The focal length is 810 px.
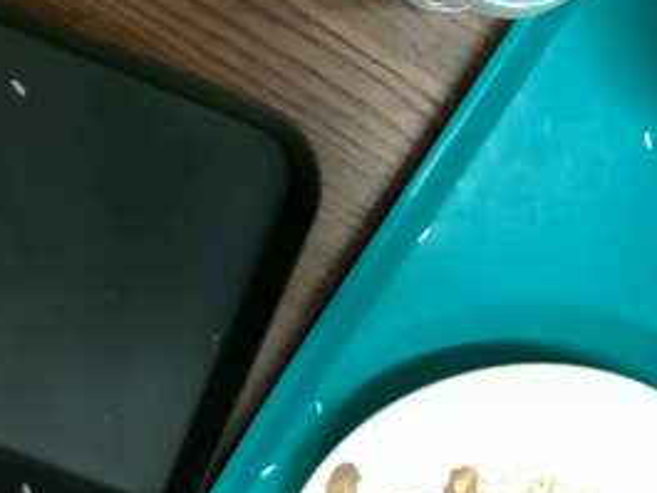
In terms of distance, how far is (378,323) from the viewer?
295mm

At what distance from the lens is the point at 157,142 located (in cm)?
27.9

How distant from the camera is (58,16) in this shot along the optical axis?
0.27m

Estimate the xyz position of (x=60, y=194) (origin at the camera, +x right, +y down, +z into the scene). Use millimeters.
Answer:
(-94, -18, 281)

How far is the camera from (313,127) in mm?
284

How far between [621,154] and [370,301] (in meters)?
0.10

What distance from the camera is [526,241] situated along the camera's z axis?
0.956ft

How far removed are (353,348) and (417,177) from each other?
6.9 cm

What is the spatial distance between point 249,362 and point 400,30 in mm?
128

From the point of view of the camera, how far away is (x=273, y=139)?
28.1cm

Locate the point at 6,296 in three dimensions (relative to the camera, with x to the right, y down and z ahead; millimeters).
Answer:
(-117, 18, 288)

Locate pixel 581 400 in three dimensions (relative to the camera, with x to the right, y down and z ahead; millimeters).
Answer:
(91, 56, 293)

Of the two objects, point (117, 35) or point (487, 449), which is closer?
point (117, 35)

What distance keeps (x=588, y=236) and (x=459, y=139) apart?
62 mm

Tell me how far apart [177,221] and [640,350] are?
0.18 m

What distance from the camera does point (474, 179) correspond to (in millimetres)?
286

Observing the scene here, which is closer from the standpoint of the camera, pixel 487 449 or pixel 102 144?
pixel 102 144

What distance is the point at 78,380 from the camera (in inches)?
11.62

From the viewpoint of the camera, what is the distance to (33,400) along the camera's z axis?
296mm

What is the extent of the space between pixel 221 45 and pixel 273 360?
0.374ft

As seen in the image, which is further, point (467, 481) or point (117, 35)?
point (467, 481)
